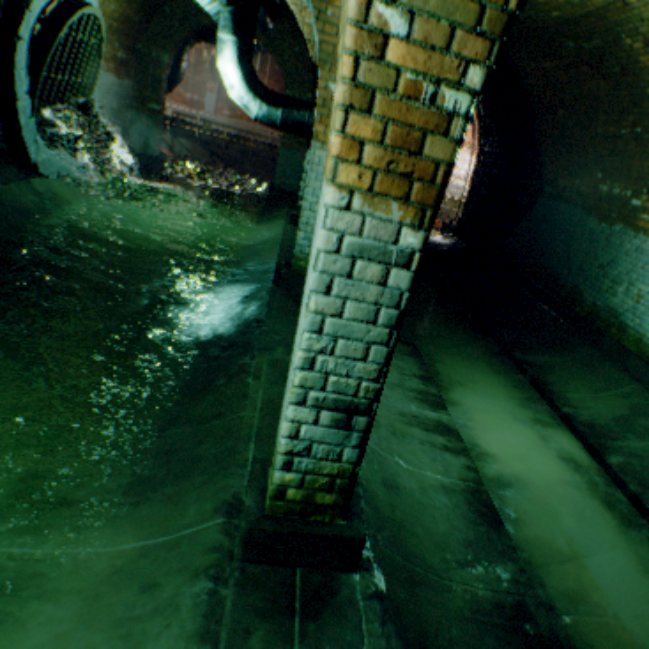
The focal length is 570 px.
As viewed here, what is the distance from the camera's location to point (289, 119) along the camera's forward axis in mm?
11292

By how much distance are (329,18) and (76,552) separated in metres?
5.75

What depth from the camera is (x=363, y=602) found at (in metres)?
2.72

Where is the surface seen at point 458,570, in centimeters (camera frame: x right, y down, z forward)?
(88, 161, 348)

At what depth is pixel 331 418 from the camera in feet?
8.88

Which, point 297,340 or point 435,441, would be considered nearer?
point 297,340

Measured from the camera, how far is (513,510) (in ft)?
15.0

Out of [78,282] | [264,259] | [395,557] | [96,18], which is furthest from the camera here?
[96,18]

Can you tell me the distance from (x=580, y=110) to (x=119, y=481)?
388 inches

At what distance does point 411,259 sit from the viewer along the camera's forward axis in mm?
2446

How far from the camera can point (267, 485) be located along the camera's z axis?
311 centimetres

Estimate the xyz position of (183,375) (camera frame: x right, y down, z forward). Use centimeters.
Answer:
(-124, 49, 534)

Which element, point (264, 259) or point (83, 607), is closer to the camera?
point (83, 607)

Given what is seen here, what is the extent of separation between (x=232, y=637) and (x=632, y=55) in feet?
28.3

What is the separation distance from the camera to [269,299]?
7.09 metres

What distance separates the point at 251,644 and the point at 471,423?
163 inches

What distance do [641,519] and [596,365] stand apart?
11.5ft

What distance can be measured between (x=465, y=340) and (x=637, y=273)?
9.05 feet

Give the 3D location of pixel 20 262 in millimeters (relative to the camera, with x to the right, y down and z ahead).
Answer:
(-3611, -696, 7527)

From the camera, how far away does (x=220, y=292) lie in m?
7.90

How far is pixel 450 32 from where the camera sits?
2.11 meters

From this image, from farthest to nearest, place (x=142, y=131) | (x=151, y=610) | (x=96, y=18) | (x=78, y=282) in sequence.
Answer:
(x=142, y=131) > (x=96, y=18) > (x=78, y=282) > (x=151, y=610)

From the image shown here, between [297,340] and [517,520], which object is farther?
[517,520]
